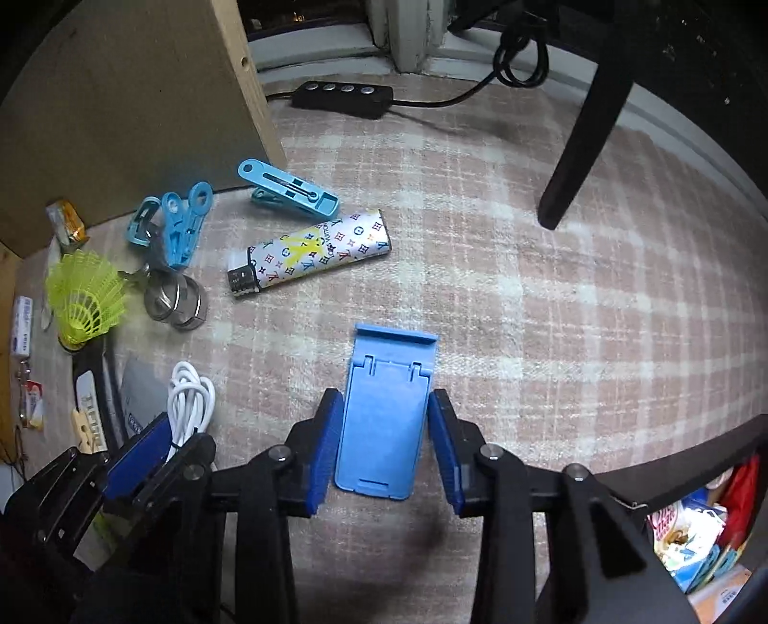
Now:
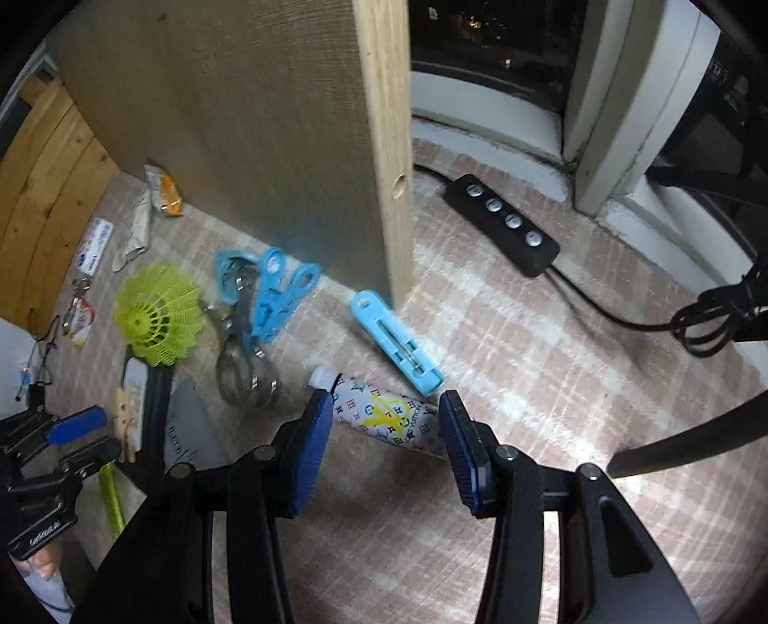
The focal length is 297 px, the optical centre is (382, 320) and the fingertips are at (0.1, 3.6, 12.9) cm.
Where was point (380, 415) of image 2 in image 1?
[297, 249]
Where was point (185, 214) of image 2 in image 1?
[90, 235]
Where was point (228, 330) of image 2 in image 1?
[148, 269]
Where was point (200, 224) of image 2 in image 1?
[106, 230]
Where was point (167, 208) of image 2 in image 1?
[74, 236]
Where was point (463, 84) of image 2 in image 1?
[287, 38]
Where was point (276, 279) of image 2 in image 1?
[178, 216]
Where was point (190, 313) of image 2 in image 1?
[114, 293]
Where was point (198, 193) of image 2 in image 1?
[98, 203]
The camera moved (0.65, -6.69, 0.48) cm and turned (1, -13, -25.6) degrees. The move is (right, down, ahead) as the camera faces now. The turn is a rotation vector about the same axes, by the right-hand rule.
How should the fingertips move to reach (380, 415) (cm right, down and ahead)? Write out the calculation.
Same point in image 1: (297, 249)
Lens distortion: small
Without the rotation = (297, 249) rotated by (-1, 13, 25.6) degrees = (401, 242)
Shift in y = 242 - 415 = -173 px
Pixels from centre = 242 - 320 = -78 px
Depth = (focal length * move down - pixels from centre * move ahead) / shift = (297 * (-6.69) - (-78) * 0.48) / (-173) = (-1986.93 - (-37.44)) / (-173) = -1949.49 / (-173) = 11.3 cm
Right of the camera = (x - centre x) * depth / focal length = (380 - 382) * 11.3 / 297 = -0.1 cm
Down from the camera = (y - centre y) * depth / focal length = (415 - 320) * 11.3 / 297 = 3.6 cm
From the fingertips = (right, down, depth) - fingertips = (-0.1, 3.6, 11.3) - (0.1, 3.6, 12.9) = (-0.2, 0.0, -1.6) cm
Between the fingers? yes
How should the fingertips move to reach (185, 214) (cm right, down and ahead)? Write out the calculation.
Same point in image 1: (90, 235)
Lens distortion: too large to triangulate
Estimated depth ≈ 17.3 cm
Right of the camera ≈ -14.6 cm
Down from the camera ≈ -7.9 cm
From the fingertips = (right, down, depth) - fingertips = (-14.6, -7.9, 17.3) - (0.1, 3.6, 12.9) = (-14.7, -11.5, 4.4) cm
Between the fingers? no
